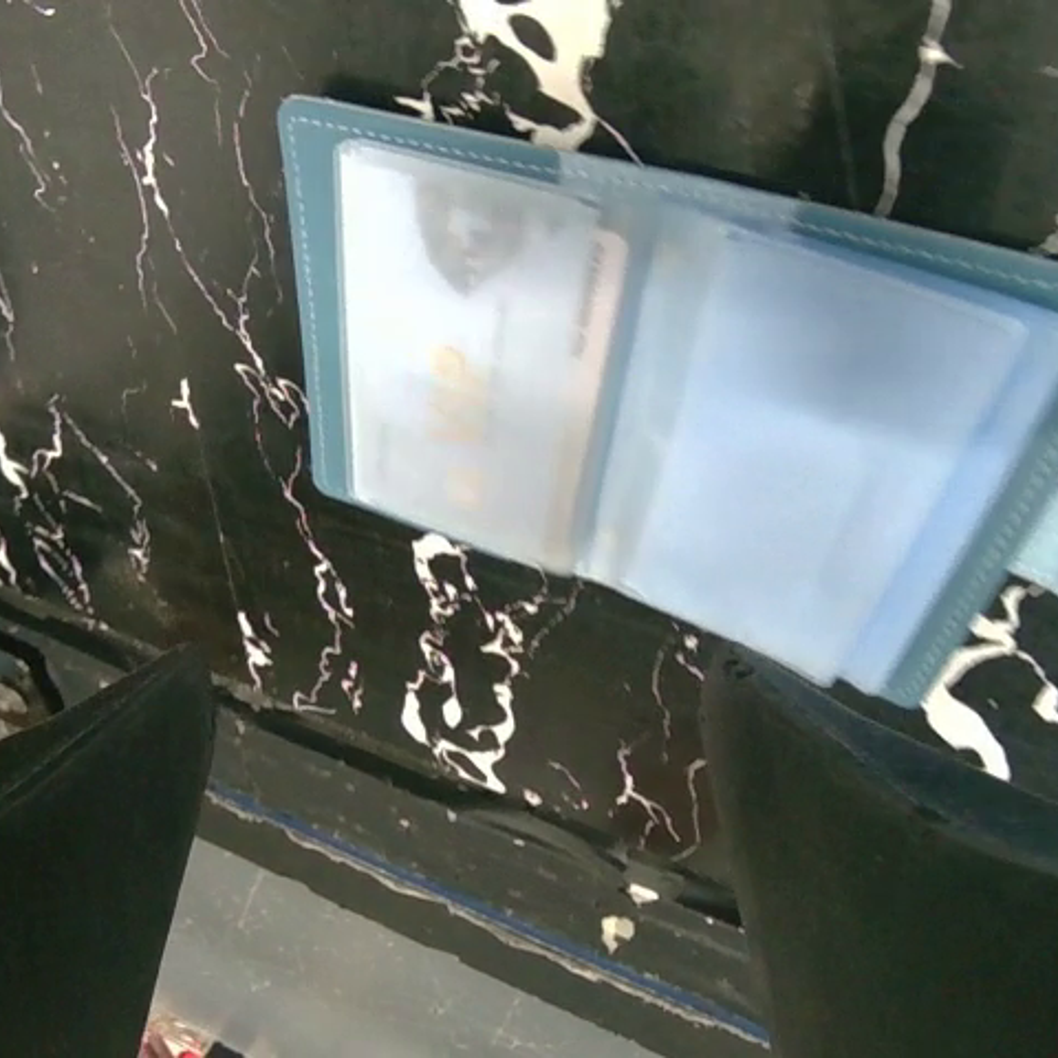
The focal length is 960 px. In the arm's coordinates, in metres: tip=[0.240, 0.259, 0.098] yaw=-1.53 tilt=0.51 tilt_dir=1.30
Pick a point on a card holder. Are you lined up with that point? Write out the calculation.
Card holder: pixel (735, 397)
Spot straight below the gripper: (619, 421)
Error right in the picture ≈ 0.023 m
Error up in the picture ≈ 0.012 m
Picture right, in the arm's axes = (cos(yaw), sin(yaw)) = (cos(-1.53), sin(-1.53)) = (0.041, -0.999)
Picture up, in the arm's axes = (-sin(yaw), cos(yaw)) = (0.999, 0.041)
Move = error right × picture right + error up × picture up = 0.023 × (0.041, -0.999) + 0.012 × (0.999, 0.041) = (0.013, -0.022) m
Goal = tip + move = (0.240, 0.259) + (0.013, -0.022) = (0.253, 0.237) m
Length of the move = √(0.013² + (-0.022)²) = 0.026 m
Lined up (within 0.02 m)? 0.026 ≥ 0.02, so no
